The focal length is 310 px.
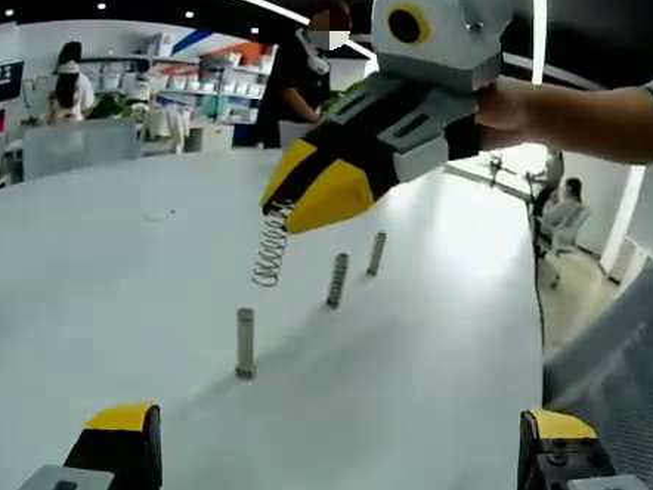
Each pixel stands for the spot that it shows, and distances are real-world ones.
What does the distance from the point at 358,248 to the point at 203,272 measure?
236 mm

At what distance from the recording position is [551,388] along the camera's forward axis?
0.801 feet

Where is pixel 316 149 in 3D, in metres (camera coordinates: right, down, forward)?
(-0.006, -0.055, 0.176)

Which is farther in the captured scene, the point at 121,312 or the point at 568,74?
the point at 568,74

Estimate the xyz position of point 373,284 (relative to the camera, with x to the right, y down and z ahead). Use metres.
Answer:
(0.057, 0.048, 0.381)

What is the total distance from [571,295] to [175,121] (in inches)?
167.60

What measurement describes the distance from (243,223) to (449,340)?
14.30 inches

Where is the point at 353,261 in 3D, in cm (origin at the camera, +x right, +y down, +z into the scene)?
(3.8, 2.3, 43.3)

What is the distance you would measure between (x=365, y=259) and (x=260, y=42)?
5694mm

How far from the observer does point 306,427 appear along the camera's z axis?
18.3 centimetres

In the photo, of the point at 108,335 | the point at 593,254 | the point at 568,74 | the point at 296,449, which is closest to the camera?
the point at 296,449

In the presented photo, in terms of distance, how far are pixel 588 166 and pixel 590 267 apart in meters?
1.66

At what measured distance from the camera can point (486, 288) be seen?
42.3 centimetres

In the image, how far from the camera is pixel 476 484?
0.471 ft

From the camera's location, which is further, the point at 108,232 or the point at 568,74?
the point at 568,74

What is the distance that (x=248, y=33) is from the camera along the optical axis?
448.5cm

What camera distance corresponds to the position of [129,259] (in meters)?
0.34

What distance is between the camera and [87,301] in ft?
0.82

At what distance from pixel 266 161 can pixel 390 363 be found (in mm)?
1004

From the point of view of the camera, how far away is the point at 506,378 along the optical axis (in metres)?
0.24

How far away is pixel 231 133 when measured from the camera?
305.1 centimetres

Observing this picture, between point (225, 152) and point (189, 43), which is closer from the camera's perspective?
point (225, 152)

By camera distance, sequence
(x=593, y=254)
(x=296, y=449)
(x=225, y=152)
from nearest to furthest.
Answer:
(x=296, y=449), (x=225, y=152), (x=593, y=254)
